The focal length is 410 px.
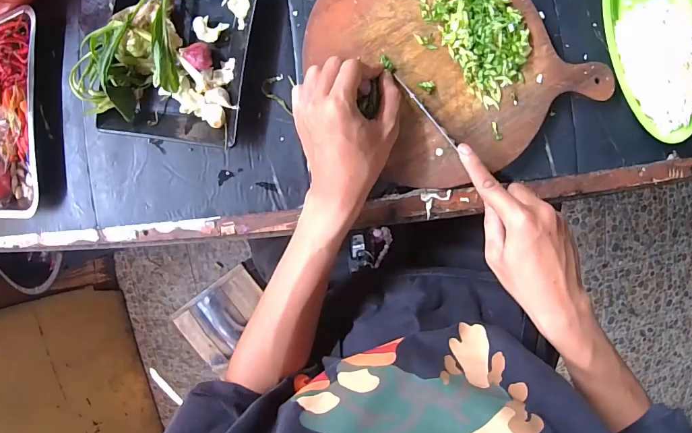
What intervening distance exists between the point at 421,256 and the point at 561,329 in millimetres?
211

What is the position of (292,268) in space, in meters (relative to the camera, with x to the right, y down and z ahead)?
(-0.051, 0.049, 0.388)

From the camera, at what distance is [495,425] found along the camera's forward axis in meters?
0.267

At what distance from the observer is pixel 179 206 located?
46.1 cm

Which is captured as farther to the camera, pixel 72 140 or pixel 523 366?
pixel 72 140

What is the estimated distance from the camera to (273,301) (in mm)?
390

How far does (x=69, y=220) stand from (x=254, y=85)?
32.6 centimetres

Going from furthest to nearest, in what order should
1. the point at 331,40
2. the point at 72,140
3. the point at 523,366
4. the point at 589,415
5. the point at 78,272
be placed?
1. the point at 78,272
2. the point at 72,140
3. the point at 331,40
4. the point at 523,366
5. the point at 589,415

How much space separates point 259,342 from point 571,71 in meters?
0.426

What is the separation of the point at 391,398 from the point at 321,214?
0.576 ft

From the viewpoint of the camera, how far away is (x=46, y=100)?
0.449 metres

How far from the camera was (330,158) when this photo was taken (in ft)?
1.202

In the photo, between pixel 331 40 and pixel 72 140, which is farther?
pixel 72 140

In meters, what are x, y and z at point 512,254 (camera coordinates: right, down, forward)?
(0.144, 0.035, 0.339)

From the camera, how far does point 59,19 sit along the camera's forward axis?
0.428 metres

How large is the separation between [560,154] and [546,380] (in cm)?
24.2

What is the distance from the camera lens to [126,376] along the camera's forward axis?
141.9 centimetres

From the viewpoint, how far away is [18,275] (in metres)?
0.965

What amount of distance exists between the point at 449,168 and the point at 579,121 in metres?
0.164

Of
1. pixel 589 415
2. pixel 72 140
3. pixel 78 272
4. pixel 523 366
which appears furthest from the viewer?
pixel 78 272

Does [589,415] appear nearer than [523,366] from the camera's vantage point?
Yes

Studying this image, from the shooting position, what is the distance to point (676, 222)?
1.176 meters

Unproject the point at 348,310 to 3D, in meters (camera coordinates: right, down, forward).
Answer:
(0.003, 0.101, 0.438)
